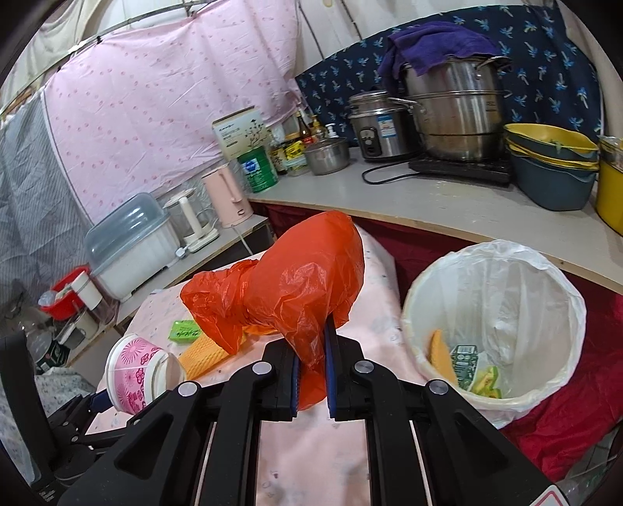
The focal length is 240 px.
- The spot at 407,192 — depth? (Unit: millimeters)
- 514mm.
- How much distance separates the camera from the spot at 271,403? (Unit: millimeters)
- 67mm.
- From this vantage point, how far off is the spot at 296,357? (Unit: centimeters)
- 9.0cm.
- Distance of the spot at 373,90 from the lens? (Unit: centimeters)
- 69.5cm.
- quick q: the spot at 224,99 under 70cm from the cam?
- No.
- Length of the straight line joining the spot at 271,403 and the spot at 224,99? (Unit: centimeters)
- 127.2cm.
